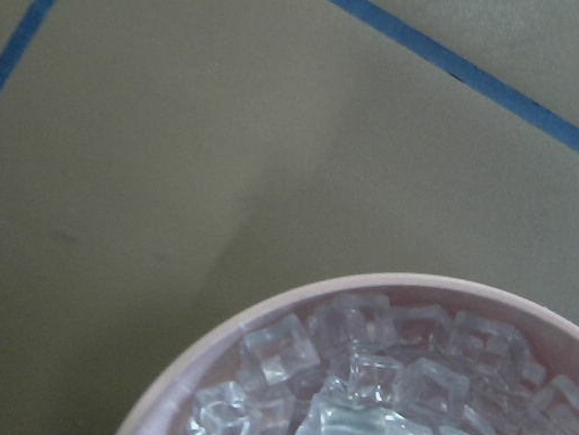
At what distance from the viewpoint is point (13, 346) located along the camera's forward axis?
0.880 feet

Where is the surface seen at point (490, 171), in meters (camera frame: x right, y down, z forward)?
(0.099, -0.023, 0.255)

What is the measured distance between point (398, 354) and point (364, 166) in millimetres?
94

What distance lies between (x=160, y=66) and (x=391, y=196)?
13.1 centimetres

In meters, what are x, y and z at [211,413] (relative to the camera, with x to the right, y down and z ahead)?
(-0.031, 0.077, 0.209)

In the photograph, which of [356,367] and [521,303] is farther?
[356,367]

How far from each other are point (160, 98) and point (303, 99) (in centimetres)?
7.1

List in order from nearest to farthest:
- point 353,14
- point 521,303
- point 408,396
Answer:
point 521,303
point 408,396
point 353,14

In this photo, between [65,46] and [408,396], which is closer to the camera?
[408,396]

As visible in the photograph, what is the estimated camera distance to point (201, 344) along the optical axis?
16.3 cm

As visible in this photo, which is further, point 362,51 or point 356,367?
point 362,51

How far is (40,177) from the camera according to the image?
26.6cm

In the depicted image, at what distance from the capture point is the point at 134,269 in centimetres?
26.4

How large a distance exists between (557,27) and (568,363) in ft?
0.534

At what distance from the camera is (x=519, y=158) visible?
9.99 inches

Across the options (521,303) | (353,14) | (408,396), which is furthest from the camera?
(353,14)

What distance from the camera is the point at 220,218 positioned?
0.262 m

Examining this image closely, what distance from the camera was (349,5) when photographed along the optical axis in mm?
256

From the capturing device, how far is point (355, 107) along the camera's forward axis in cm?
25.7

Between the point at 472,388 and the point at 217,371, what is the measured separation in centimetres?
10.0

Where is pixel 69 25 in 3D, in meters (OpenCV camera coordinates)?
(-0.109, -0.095, 0.264)

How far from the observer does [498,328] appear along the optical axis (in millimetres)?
195

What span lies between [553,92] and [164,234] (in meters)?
0.204
